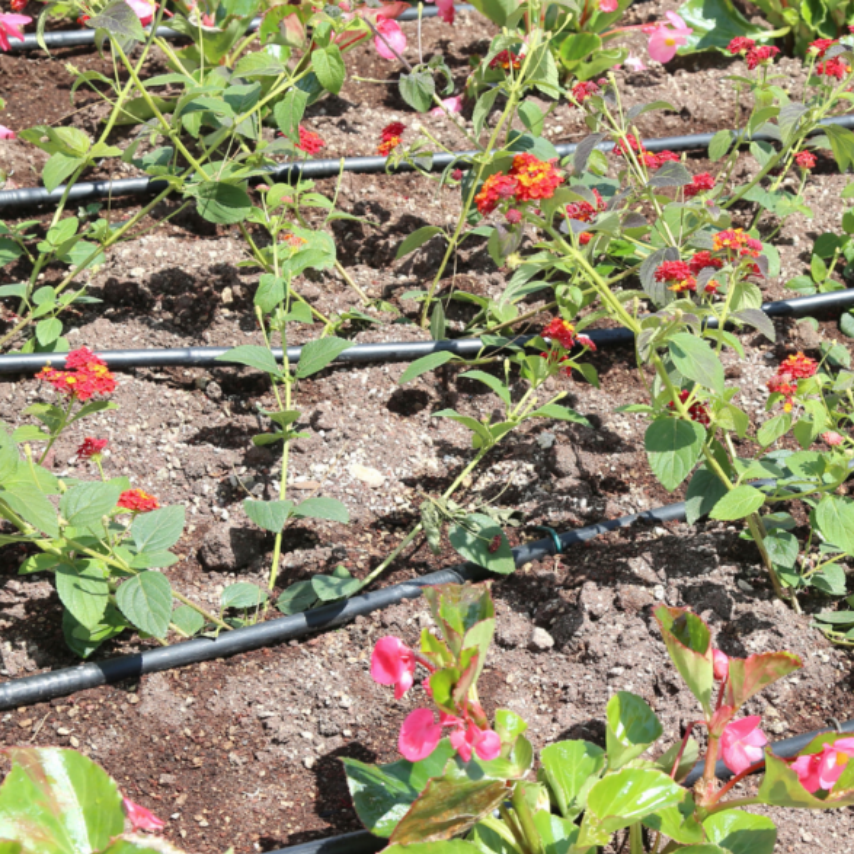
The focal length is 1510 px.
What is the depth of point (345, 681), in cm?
110.0
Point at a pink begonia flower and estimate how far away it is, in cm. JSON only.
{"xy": [828, 763], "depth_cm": 85.8}
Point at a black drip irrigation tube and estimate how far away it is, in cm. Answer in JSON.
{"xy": [371, 841], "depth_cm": 97.5}
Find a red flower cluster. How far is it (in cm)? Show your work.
Location: (520, 182)
Endpoints: (476, 200), (556, 169)
Size in the image = sqrt((556 - 476)^2 + (200 - 169)^2) = 86 px
Actual size ≈ 5.9 cm
Depth = focal length * actual size / size in the image = 1510 * 5.9 / 86 = 103.6 cm
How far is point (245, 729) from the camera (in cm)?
106.6
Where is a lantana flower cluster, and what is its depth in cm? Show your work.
Location: (80, 376)
Endpoints: (38, 373), (115, 378)
Size in the image = sqrt((115 - 38)^2 + (378 - 373)^2) = 77 px
Actual size ≈ 5.2 cm
Depth = focal length * actual size / size in the image = 1510 * 5.2 / 77 = 102.0 cm
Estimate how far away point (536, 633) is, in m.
1.132
